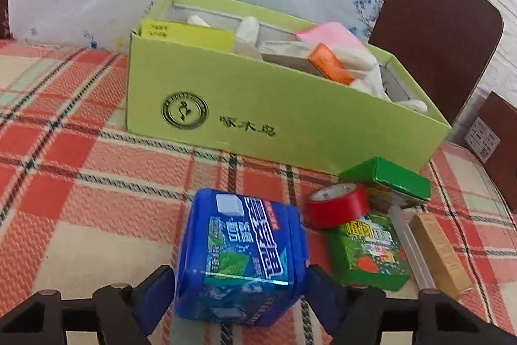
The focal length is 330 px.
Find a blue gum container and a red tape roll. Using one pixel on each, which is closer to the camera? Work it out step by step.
Blue gum container: at (242, 257), depth ≈ 13.8 cm
Red tape roll: at (337, 204), depth ≈ 21.9 cm
Comparison: 13.8 < 21.9
Closer: blue gum container
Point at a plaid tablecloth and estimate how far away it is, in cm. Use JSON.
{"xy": [1, 166], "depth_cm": 19.8}
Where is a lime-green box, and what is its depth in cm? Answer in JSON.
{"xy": [280, 117], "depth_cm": 24.6}
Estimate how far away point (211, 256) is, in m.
0.134
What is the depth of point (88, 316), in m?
0.087
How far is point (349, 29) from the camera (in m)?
0.358
